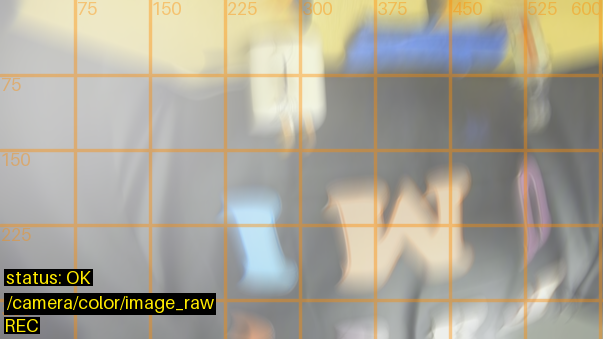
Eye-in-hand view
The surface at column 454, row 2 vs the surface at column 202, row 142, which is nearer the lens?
the surface at column 454, row 2
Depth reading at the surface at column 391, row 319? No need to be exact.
roughly 30 inches
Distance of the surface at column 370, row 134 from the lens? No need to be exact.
roughly 25 inches
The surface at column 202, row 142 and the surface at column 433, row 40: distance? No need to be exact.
roughly 25 inches
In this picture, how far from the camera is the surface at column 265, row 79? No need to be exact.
roughly 16 inches
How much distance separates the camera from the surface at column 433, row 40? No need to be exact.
roughly 15 inches
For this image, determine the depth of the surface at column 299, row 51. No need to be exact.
roughly 15 inches
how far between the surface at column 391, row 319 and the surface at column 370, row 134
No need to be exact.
roughly 30 inches
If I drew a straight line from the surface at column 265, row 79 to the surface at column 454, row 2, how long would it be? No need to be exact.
roughly 14 inches
